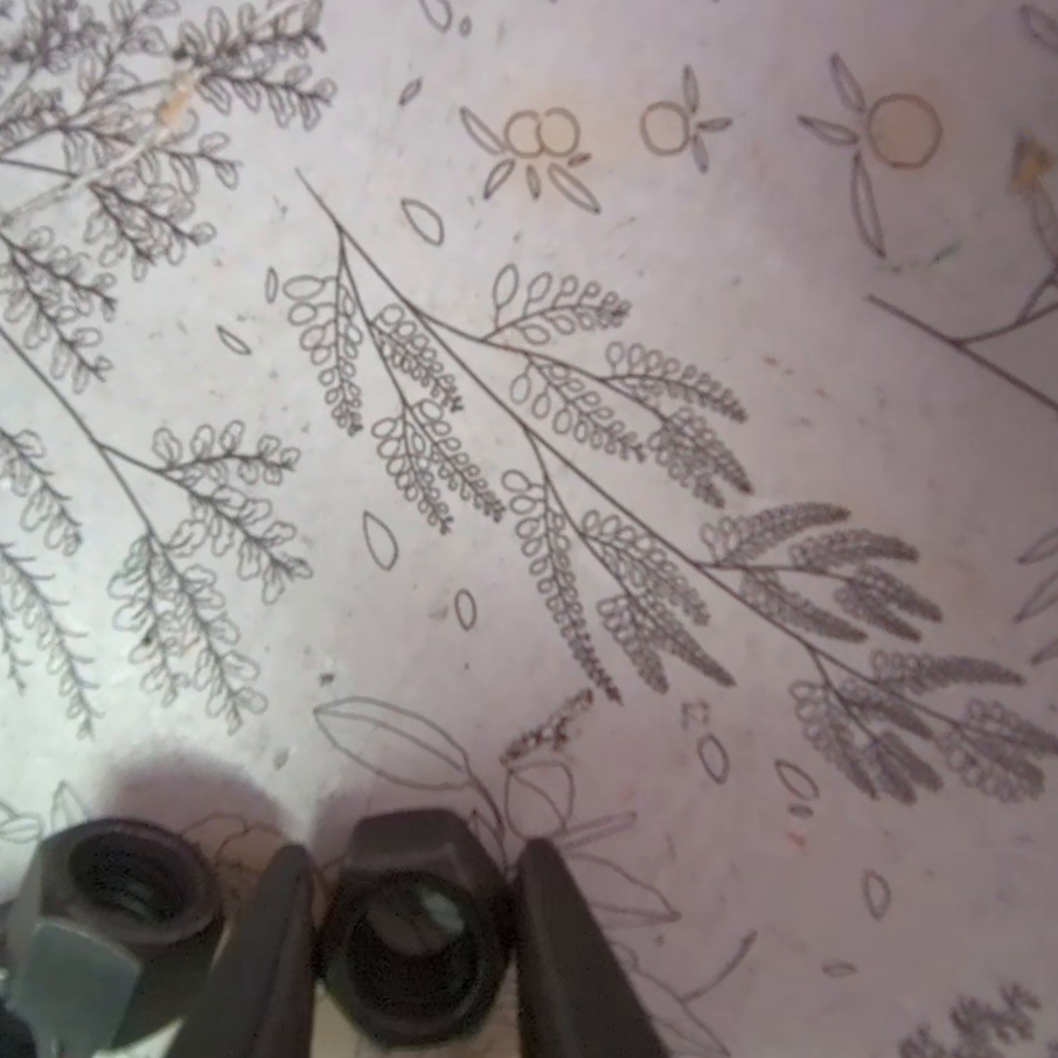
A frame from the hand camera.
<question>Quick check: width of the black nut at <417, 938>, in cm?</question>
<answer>about 2.0 cm</answer>
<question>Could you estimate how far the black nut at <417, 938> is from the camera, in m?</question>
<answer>about 0.095 m</answer>
